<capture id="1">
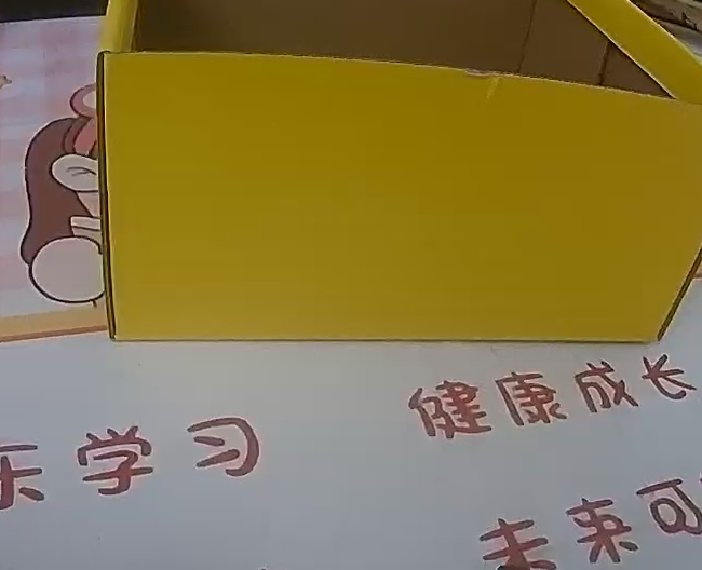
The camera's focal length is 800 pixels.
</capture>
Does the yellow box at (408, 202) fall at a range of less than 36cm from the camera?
yep
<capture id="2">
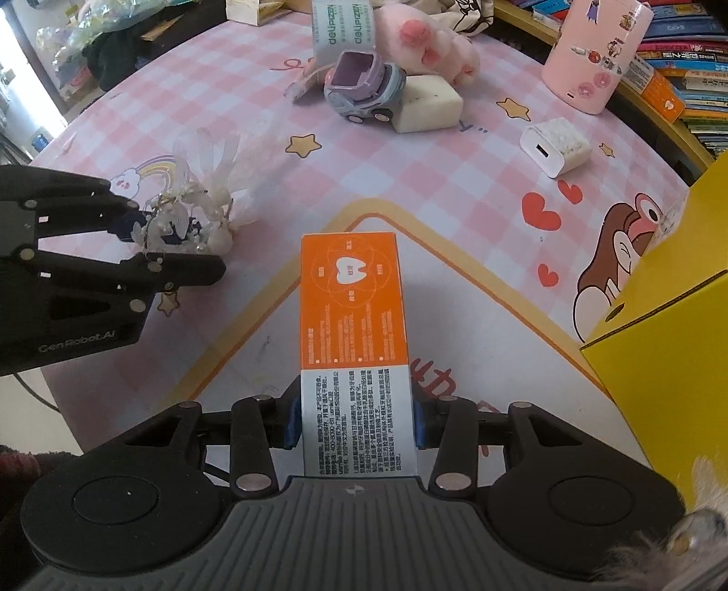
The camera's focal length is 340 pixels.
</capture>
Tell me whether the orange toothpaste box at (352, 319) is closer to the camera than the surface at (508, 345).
yep
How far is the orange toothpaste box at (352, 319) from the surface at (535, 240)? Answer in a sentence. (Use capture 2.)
The distance from the orange toothpaste box at (352, 319) to the surface at (535, 240) is 16.0cm.
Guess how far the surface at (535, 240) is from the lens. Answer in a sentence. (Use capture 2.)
The surface at (535, 240) lies at roughly 20.5cm from the camera.
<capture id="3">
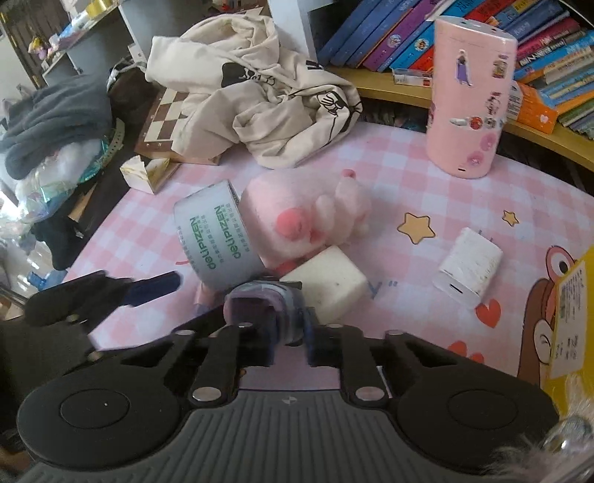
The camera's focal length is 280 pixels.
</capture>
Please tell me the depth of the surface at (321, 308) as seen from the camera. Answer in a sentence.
In camera coordinates, the surface at (321, 308) has a depth of 18.6cm.
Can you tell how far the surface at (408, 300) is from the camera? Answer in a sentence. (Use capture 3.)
The distance between the lens and the surface at (408, 300) is 20.2cm.
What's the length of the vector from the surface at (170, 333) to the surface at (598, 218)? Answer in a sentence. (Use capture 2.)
The vector from the surface at (170, 333) to the surface at (598, 218) has a length of 32.1cm.
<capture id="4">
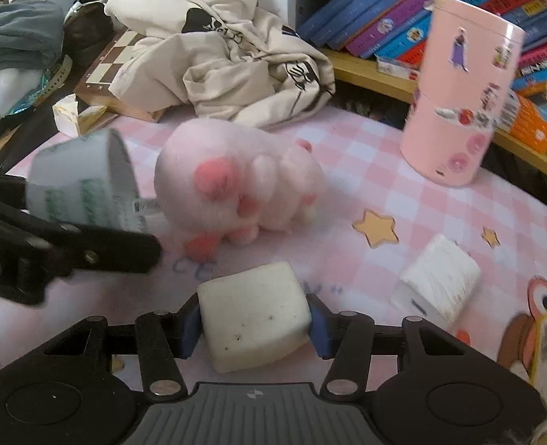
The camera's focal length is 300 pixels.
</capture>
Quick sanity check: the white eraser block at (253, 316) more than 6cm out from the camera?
yep
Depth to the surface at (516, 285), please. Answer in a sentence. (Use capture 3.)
As far as I can tell, the surface at (516, 285) is 18.0cm from the camera.
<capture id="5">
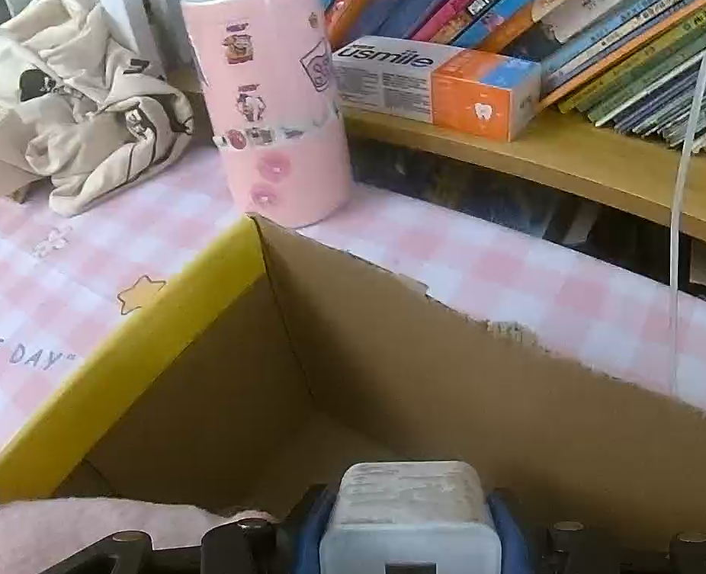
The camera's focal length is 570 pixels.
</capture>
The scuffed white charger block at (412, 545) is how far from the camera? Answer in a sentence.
The distance between the camera and the scuffed white charger block at (412, 545) comes out to 10.3cm.
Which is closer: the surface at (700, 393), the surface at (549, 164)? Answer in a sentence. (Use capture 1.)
Of the surface at (700, 393) and the surface at (549, 164), the camera is closer to the surface at (549, 164).
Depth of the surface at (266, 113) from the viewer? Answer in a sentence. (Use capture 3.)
The camera is separated from the surface at (266, 113) by 29.1cm.
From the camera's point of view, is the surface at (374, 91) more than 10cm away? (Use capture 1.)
yep
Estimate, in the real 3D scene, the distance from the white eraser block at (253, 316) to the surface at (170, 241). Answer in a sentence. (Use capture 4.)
The distance from the white eraser block at (253, 316) to the surface at (170, 241) is 10.5cm.
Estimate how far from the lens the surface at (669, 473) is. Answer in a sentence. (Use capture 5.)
The camera is separated from the surface at (669, 473) by 13.6cm.
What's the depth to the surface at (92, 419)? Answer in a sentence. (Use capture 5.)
The z-distance from the camera to the surface at (92, 419) is 16.4cm.
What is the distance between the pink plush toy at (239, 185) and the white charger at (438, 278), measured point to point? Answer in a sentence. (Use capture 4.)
The distance from the pink plush toy at (239, 185) to the white charger at (438, 278) is 12.6cm.
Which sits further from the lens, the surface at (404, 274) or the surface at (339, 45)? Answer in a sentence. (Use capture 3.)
Comparing the surface at (339, 45) with the surface at (404, 274), the object at greater depth is the surface at (339, 45).
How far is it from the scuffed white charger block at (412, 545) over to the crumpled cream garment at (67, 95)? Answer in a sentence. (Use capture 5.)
The segment joining the scuffed white charger block at (412, 545) and the crumpled cream garment at (67, 95) has a length of 51.0cm.
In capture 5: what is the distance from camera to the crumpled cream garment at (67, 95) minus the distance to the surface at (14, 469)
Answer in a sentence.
The extra depth of the crumpled cream garment at (67, 95) over the surface at (14, 469) is 31.9cm.
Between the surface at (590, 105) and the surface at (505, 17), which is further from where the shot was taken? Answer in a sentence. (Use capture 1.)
In terms of distance to the camera, between the surface at (505, 17) and the surface at (590, 105) the larger belongs to the surface at (505, 17).
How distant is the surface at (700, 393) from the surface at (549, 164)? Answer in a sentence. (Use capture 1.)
The Euclidean distance from the surface at (549, 164) to the surface at (700, 393) measures 14.1cm.
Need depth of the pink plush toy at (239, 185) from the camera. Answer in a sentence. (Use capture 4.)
Seen from the camera, the pink plush toy at (239, 185) lies at a depth of 14.8cm.
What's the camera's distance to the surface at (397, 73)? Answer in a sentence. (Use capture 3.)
In camera coordinates, the surface at (397, 73) has a depth of 30.8cm.
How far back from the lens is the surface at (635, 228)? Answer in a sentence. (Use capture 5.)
From where the picture was taken, the surface at (635, 228) is about 41.7cm away.
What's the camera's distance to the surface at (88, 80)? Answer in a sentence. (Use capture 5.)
Relative to the camera, the surface at (88, 80) sits at a depth of 45.2cm.
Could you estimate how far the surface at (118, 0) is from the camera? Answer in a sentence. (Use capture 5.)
The distance between the lens and the surface at (118, 0) is 43.7cm.
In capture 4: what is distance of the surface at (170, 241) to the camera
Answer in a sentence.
As far as I can tell, the surface at (170, 241) is 20.1cm from the camera.
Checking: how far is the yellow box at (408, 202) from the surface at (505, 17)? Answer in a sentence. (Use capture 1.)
The real-world distance between the yellow box at (408, 202) and the surface at (505, 17) is approximately 23.3cm.
